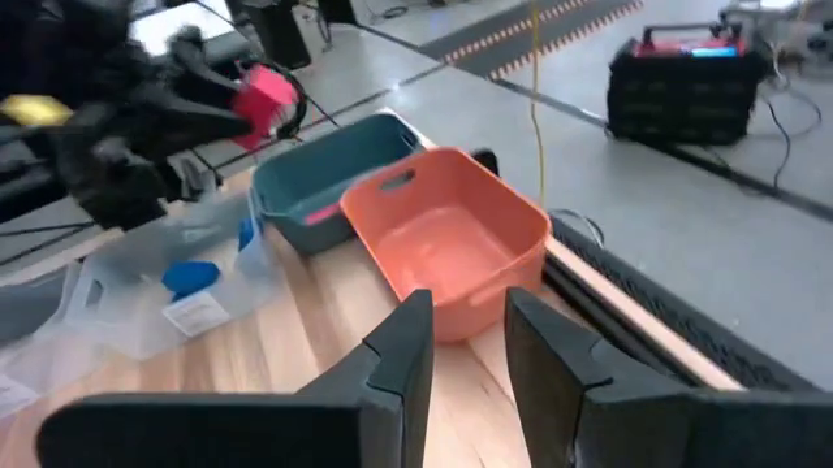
- forward distance from fingertips along the gripper's pointing direction to the orange tray @ [448, 241]: 0.35 metres
